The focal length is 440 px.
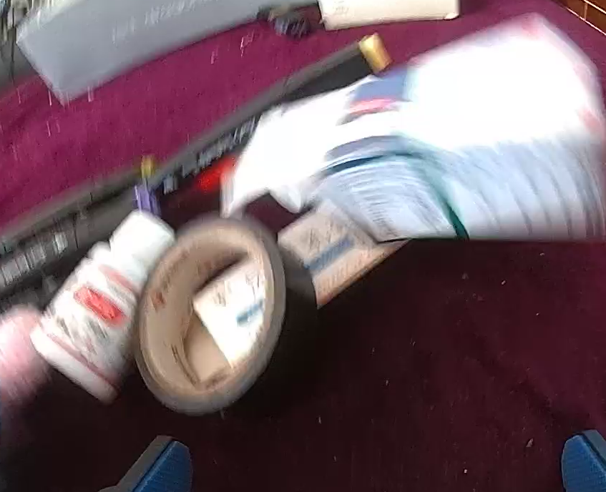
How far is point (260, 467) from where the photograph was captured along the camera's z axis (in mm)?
114

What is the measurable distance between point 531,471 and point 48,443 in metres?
0.17

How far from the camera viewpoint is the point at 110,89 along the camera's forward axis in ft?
1.23

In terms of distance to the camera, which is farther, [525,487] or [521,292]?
[521,292]

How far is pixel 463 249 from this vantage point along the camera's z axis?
145mm

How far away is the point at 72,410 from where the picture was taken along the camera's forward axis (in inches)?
5.83

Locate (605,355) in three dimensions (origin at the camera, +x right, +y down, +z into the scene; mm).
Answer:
(88, 30, 105)

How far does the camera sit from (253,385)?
0.11m

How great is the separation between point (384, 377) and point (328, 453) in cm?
2.8

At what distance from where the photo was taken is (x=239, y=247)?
0.425 feet

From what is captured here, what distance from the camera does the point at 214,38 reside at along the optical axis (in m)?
0.37

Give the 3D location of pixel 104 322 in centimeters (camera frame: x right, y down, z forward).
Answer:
(-6.6, 2.2, 13.3)

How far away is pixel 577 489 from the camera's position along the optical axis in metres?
0.08

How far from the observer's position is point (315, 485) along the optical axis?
0.350 ft

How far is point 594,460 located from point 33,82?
0.74 metres

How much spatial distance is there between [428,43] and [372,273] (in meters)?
0.20

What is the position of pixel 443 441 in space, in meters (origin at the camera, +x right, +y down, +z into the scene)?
(0.037, 0.052, 0.105)

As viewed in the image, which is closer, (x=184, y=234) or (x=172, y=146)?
(x=184, y=234)

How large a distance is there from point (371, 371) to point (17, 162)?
386 mm

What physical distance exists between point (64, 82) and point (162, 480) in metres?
0.42

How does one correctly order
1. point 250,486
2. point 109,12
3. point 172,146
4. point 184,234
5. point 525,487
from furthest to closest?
point 109,12, point 172,146, point 184,234, point 250,486, point 525,487

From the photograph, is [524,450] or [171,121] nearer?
[524,450]

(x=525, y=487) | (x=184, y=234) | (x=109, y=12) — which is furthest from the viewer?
(x=109, y=12)
